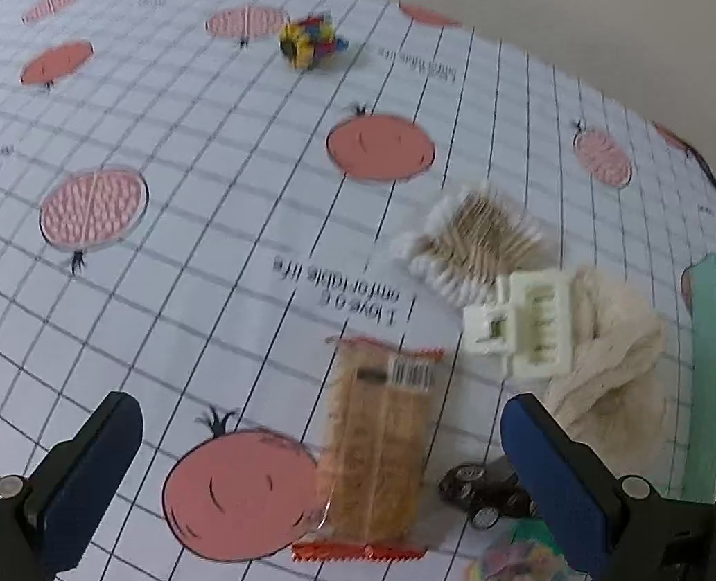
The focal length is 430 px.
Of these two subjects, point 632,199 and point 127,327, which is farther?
point 632,199

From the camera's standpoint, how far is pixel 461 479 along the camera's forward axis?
0.545 ft

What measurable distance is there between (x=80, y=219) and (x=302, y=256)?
5.23 inches

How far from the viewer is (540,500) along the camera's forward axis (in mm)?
84

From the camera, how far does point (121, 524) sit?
0.149 metres

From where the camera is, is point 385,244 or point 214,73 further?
point 214,73

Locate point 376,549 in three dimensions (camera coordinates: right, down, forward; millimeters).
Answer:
(10, 107, 152)

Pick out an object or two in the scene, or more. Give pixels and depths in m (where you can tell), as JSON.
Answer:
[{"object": "table", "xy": [181, 160], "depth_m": 0.232}, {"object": "crumpled cream lace cloth", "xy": [611, 361]}, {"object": "crinkly clear biscuit packet", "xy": [377, 456]}, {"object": "small black toy car", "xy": [487, 488], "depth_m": 0.162}]

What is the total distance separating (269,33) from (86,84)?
0.154 metres

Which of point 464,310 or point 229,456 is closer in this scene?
point 229,456

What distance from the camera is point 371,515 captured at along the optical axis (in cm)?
15.4

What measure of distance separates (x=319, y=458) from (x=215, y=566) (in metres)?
0.070

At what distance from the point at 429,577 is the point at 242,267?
7.03 inches

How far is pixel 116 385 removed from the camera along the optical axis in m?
0.175

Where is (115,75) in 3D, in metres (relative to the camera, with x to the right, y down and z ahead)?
(-0.183, -0.165, 0.257)

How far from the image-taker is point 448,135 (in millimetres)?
277

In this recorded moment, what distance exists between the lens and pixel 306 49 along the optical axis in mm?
261

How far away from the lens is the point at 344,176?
9.68 inches
